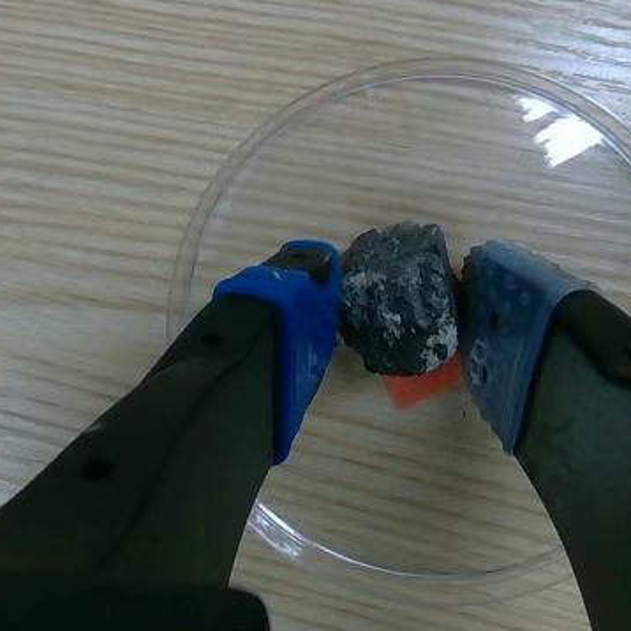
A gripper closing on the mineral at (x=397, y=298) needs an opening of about 0.9 inches.
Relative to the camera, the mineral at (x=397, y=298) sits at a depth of 5.1 inches.
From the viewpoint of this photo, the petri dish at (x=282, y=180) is 5.2 inches away.
